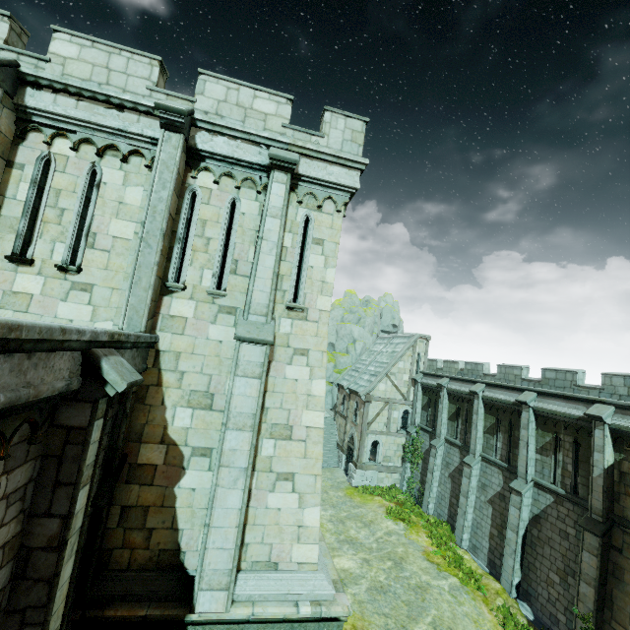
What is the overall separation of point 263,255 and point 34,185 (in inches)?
207

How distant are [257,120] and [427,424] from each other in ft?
82.1

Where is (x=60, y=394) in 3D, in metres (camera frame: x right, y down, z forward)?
(-3.23, 1.01, 4.00)

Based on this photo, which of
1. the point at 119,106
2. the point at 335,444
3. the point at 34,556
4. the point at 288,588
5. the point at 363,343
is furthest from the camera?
the point at 363,343

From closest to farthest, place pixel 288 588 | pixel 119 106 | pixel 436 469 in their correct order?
1. pixel 288 588
2. pixel 119 106
3. pixel 436 469

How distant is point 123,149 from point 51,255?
9.71 ft

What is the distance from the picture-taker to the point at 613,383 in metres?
16.5

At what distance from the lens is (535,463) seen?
16188 millimetres

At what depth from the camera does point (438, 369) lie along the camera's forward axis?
31.5 m

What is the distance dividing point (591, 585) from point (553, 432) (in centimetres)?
583

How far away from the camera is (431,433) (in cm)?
2505

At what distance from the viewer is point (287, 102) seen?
8250 millimetres

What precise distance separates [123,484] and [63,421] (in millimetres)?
3327

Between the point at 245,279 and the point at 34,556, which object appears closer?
the point at 34,556

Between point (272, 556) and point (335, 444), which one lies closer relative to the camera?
point (272, 556)

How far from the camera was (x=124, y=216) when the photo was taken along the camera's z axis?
7.40 metres

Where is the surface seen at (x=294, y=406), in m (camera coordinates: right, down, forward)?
(-0.49, 2.21, 7.65)

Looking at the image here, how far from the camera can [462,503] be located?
1958 cm

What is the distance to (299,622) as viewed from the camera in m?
6.54

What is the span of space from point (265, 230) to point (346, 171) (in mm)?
2776

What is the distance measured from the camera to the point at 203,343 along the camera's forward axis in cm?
744

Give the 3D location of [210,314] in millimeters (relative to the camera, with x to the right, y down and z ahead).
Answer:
(-2522, -12, 7578)

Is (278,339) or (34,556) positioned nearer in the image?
(34,556)
